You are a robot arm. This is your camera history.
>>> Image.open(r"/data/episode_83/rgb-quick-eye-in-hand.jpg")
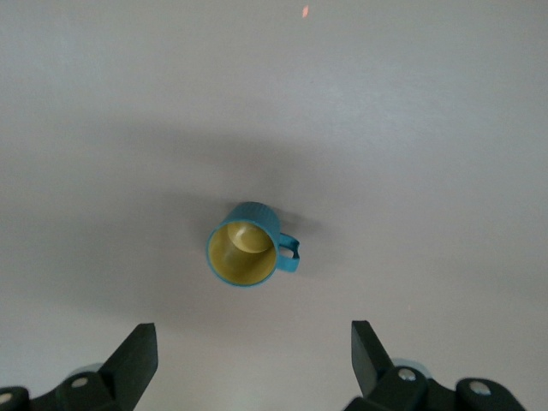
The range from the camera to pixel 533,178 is 0.409m.
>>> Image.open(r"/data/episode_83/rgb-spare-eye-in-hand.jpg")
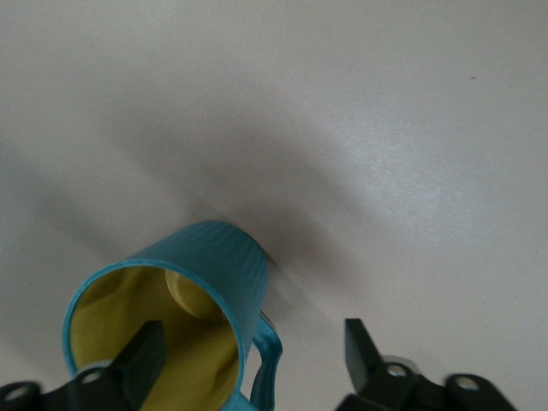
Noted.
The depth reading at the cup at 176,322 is 0.217m.
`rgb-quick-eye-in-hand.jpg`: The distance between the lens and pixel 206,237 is 0.468m.
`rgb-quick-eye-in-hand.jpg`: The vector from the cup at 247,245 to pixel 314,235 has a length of 0.094m.
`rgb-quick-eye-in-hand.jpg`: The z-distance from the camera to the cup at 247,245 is 0.460m.
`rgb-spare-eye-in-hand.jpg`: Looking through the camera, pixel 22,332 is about 0.263m away.
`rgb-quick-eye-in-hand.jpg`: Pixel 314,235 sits 0.453m from the camera.
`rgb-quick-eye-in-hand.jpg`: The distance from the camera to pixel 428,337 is 0.475m.
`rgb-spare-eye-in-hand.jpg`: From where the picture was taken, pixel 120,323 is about 0.184m away.
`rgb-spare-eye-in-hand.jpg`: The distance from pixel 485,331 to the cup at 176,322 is 0.203m.
